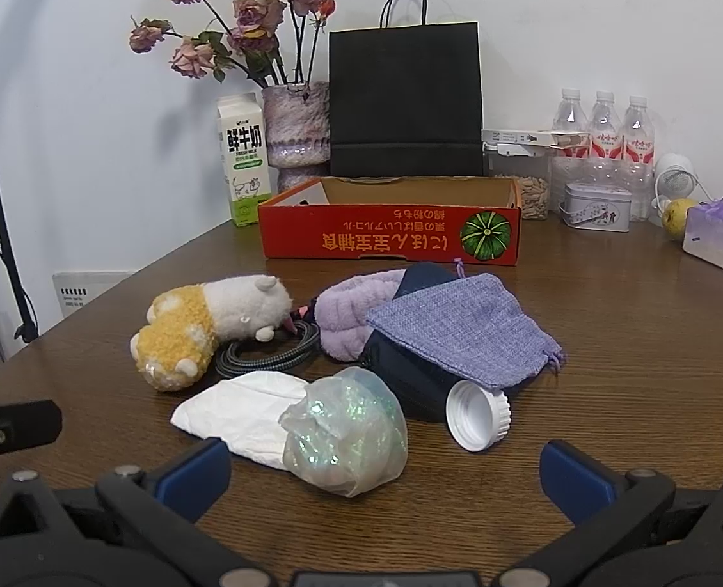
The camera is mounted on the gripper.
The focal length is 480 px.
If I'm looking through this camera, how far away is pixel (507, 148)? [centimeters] 68.9 cm.
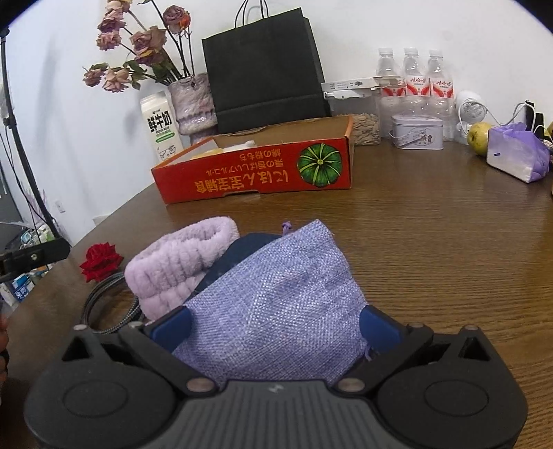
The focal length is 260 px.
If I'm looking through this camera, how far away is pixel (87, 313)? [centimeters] 19.3 cm.
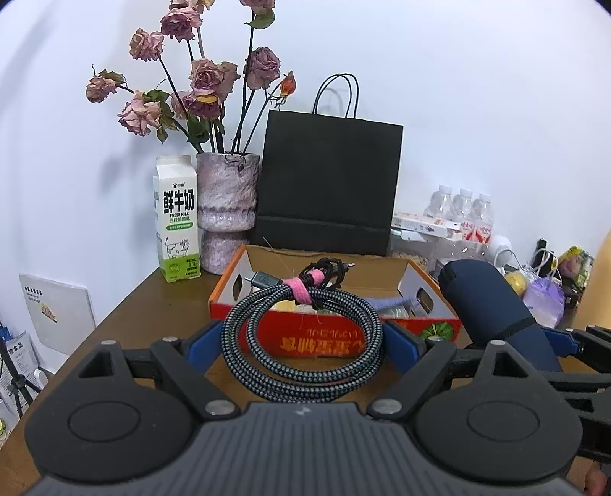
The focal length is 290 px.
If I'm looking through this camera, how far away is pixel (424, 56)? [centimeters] 50.3 cm.
